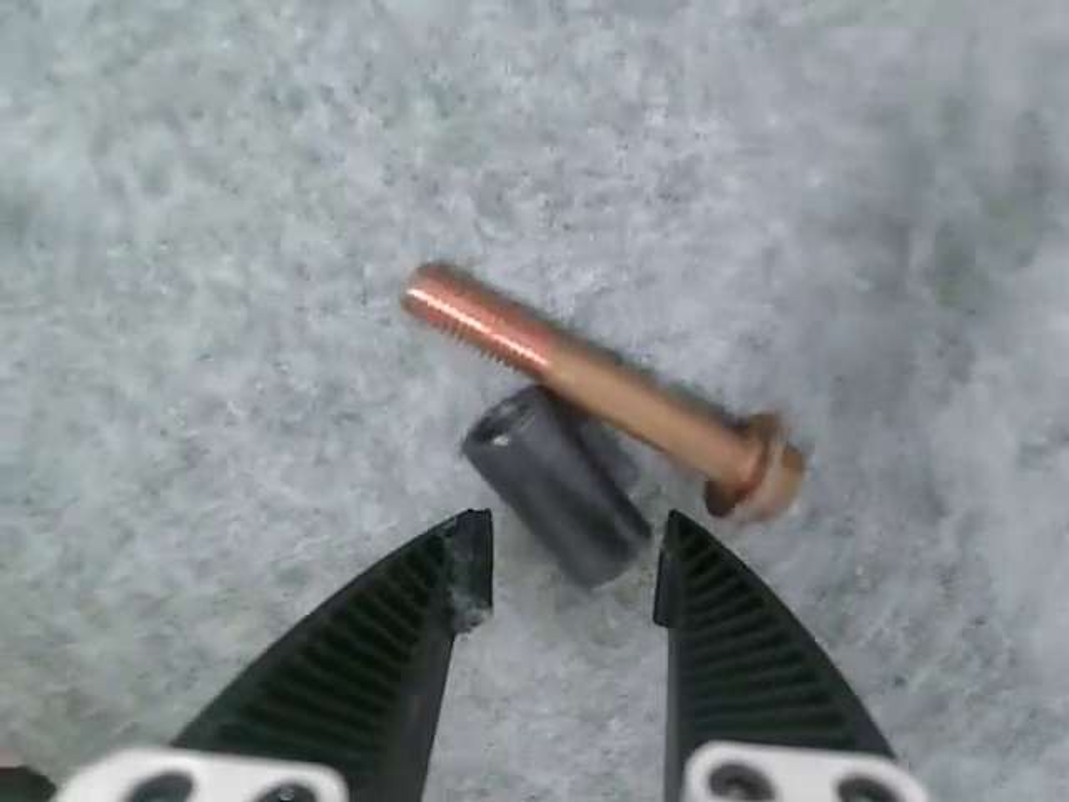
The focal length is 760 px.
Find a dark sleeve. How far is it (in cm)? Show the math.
Location: (558, 487)
Edges: (494, 407), (630, 563)
Apparent span = sqrt((630 - 494)^2 + (563 - 407)^2) = 207 px
Actual span ≈ 3.7 cm
Distance from the camera = focal length * actual span / apparent span = 760 * 3.7 / 207 = 13.6 cm
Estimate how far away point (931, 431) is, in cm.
15.1
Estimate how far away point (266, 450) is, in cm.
13.4
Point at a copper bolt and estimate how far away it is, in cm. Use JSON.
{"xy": [602, 386], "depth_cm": 13.2}
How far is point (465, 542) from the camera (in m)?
0.11
